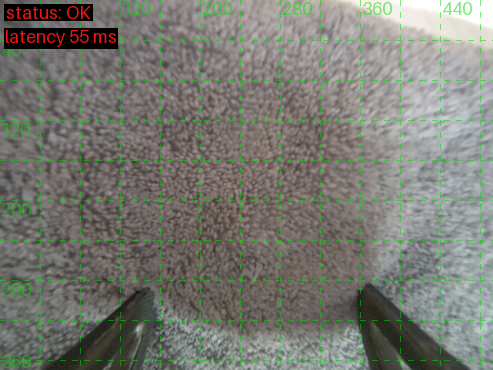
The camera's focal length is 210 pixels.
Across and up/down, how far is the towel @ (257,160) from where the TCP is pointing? Right: 0.1 centimeters; up: 5.3 centimeters
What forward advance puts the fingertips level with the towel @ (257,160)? 2.4 centimeters
